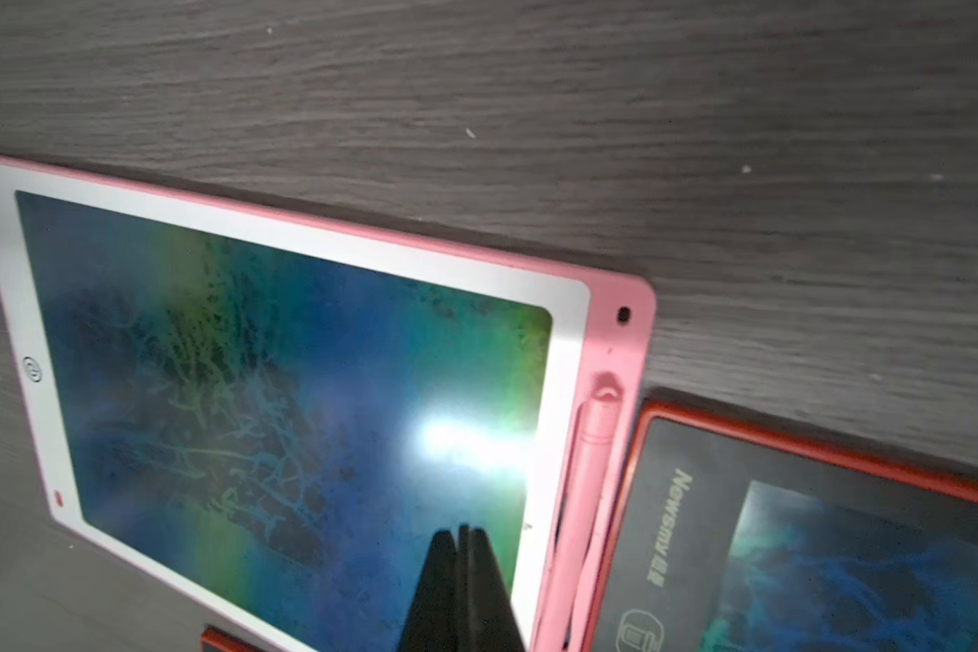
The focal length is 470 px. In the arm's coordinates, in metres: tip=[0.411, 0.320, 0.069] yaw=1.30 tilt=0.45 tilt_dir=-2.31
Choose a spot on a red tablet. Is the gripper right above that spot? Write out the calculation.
Red tablet: pixel (806, 568)
Going straight down, the gripper lands at: (541, 426)
Error right in the picture ≈ 0.070 m
Error up in the picture ≈ -0.022 m
Picture right, in the arm's axes = (cos(yaw), sin(yaw)) = (cos(1.30), sin(1.30)) = (0.267, 0.964)
Picture up, in the arm's axes = (-sin(yaw), cos(yaw)) = (-0.964, 0.267)
Move = error right × picture right + error up × picture up = 0.070 × (0.267, 0.964) + (-0.022) × (-0.964, 0.267) = (0.040, 0.062) m
Goal = tip + move = (0.411, 0.320) + (0.040, 0.062) = (0.451, 0.382) m
Length of the move = √(0.040² + 0.062²) = 0.074 m
Lined up (within 0.02 m)? 0.074 ≥ 0.02, so no
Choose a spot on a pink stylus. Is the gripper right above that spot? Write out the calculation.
Pink stylus: pixel (598, 417)
Going straight down, the gripper lands at: (541, 426)
Error right in the picture ≈ 0.017 m
Error up in the picture ≈ 0.008 m
Picture right, in the arm's axes = (cos(yaw), sin(yaw)) = (cos(1.30), sin(1.30)) = (0.267, 0.964)
Picture up, in the arm's axes = (-sin(yaw), cos(yaw)) = (-0.964, 0.267)
Move = error right × picture right + error up × picture up = 0.017 × (0.267, 0.964) + 0.008 × (-0.964, 0.267) = (-0.003, 0.019) m
Goal = tip + move = (0.411, 0.320) + (-0.003, 0.019) = (0.408, 0.339) m
Length of the move = √((-0.003)² + 0.019²) = 0.019 m
Lined up (within 0.02 m)? 0.019 < 0.02, so yes
